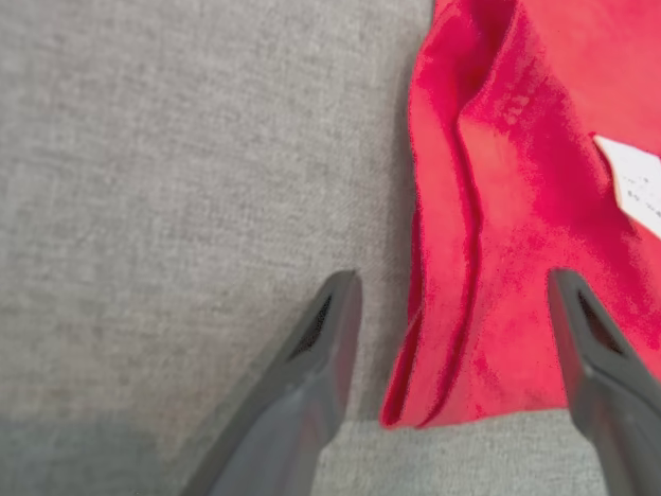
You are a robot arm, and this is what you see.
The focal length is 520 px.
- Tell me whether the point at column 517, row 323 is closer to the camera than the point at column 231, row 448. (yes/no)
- no
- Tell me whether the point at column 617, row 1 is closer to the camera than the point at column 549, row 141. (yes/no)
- no
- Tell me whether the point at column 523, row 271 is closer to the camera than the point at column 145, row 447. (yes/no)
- no
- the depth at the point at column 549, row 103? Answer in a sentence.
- That's 12.9 centimetres.
